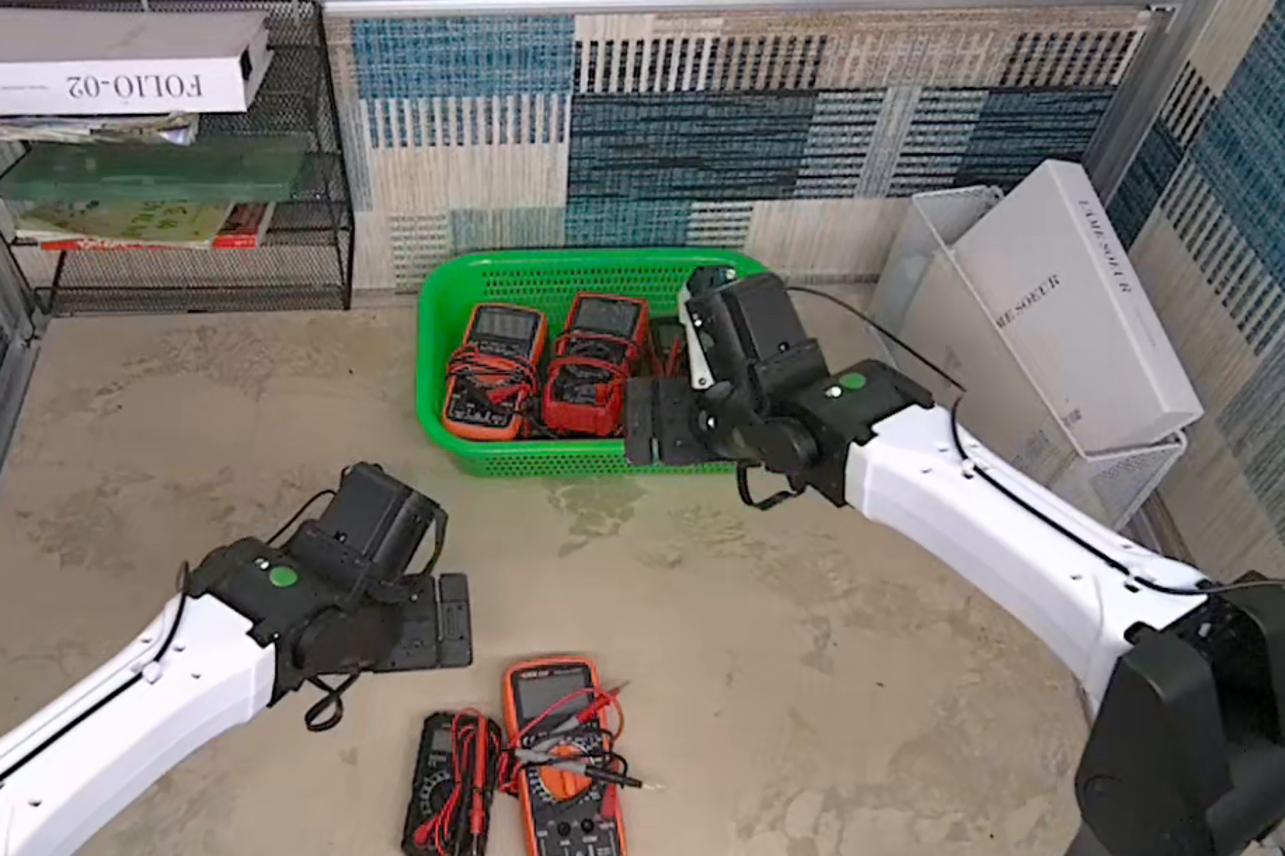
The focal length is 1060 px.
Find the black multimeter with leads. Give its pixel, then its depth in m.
(460, 757), 0.854 m
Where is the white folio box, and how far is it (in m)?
(25, 56), 0.816 m
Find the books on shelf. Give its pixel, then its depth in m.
(61, 194), 0.942 m
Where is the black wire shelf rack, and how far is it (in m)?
(251, 212), 1.061 m
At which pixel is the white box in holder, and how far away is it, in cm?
(1050, 278), 95.9 cm
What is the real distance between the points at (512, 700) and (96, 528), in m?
0.455
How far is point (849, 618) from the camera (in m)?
0.978
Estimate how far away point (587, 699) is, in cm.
88.4
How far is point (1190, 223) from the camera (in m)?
1.011
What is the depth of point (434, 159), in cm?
113.2
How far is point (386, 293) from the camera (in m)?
1.264
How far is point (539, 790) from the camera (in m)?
0.840
